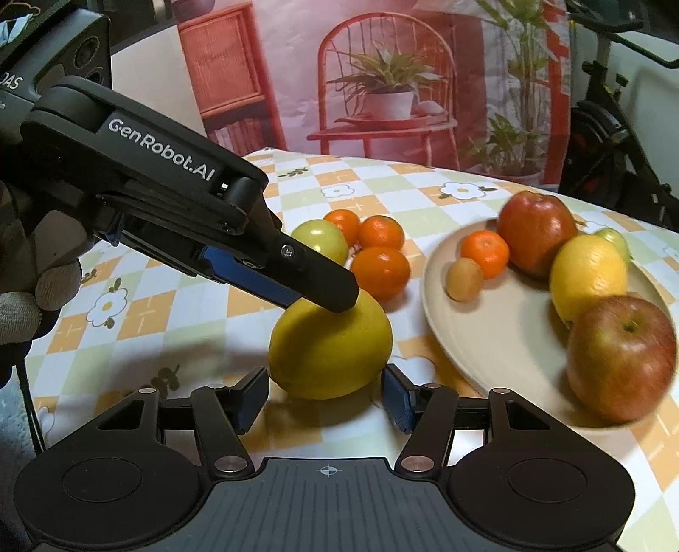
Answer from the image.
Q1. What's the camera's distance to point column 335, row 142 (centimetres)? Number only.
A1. 84.0

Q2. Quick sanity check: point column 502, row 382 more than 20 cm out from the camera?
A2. No.

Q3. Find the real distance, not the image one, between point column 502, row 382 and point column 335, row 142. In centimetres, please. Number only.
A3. 85.2

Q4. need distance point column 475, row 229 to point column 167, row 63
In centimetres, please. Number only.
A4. 120.7

